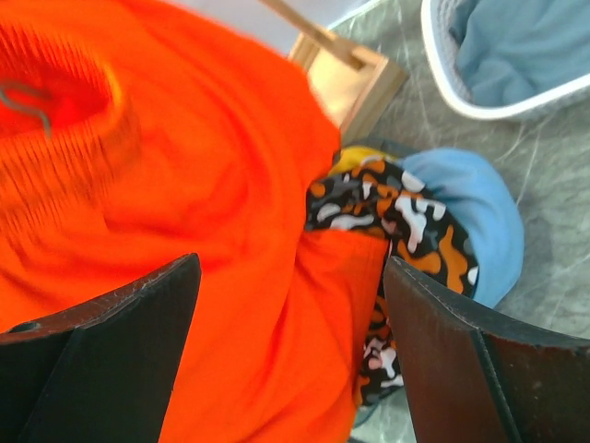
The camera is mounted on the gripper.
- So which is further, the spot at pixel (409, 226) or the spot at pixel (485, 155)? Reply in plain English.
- The spot at pixel (485, 155), by depth.
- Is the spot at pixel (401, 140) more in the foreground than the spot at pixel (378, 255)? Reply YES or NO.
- NO
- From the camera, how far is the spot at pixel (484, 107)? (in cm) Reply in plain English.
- Roughly 39.8 cm.
